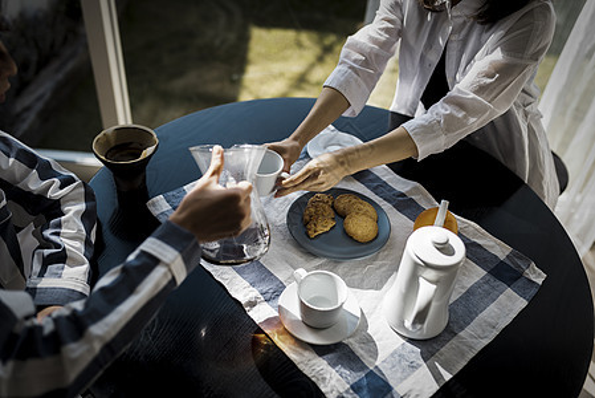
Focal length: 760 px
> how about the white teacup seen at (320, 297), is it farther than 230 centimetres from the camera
no
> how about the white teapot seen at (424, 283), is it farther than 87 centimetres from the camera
yes
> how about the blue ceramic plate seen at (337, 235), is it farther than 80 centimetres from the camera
yes
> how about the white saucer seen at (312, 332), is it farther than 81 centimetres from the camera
yes
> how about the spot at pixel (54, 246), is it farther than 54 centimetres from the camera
yes
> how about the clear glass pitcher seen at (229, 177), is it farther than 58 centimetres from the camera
yes
